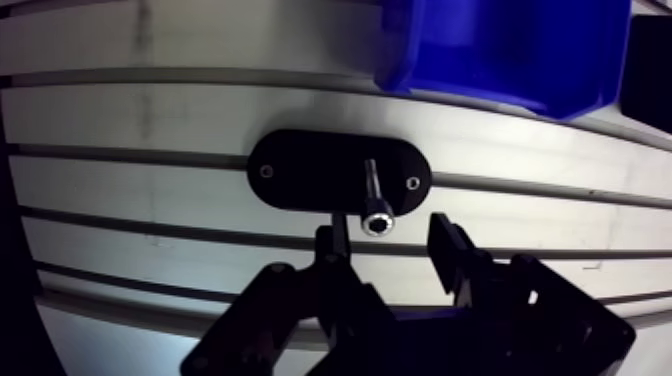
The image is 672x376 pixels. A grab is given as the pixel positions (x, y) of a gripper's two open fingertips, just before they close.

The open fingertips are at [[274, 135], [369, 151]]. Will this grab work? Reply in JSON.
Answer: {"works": false, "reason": "slips"}

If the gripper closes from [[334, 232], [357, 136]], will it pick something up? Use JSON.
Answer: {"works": true}

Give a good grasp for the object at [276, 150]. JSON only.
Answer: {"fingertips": [[361, 129], [362, 246]]}

